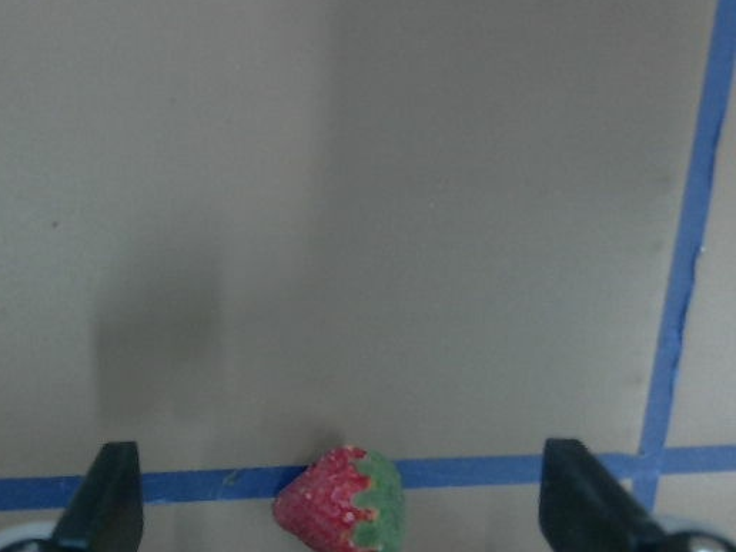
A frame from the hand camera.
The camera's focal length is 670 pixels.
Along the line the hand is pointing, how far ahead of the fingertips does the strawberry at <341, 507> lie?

0.009 meters

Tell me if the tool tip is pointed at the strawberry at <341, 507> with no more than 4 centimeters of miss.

yes

